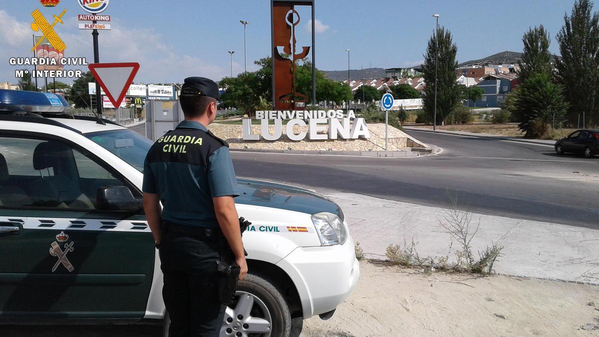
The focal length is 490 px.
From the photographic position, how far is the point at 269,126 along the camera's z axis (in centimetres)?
2977

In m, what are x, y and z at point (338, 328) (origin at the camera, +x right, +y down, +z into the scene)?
(0.32, 1.32, 4.05)

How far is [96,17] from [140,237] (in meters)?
6.71

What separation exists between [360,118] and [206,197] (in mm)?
24795

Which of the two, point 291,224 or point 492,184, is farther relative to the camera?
point 492,184

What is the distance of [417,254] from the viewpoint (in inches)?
225

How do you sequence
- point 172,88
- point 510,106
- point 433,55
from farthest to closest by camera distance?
point 172,88, point 433,55, point 510,106

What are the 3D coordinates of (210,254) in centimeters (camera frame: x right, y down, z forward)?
(-45, 44, 250)

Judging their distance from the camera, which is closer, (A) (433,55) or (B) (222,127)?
(B) (222,127)

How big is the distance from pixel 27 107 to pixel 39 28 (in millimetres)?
18570

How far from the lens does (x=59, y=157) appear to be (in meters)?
3.71

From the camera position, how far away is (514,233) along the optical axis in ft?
24.2

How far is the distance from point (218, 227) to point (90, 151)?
1432mm

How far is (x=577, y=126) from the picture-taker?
45.0 m

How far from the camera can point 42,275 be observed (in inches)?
129

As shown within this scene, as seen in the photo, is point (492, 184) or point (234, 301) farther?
point (492, 184)

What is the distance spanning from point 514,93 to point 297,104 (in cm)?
2407

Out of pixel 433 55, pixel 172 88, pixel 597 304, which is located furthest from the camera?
pixel 172 88

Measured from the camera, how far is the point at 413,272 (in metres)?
5.47

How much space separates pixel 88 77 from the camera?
208 feet

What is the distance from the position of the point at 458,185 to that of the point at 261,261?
34.6ft

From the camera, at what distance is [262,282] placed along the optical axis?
10.8ft

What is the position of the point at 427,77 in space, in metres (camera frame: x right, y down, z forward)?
(14.38, -10.25, 55.34)
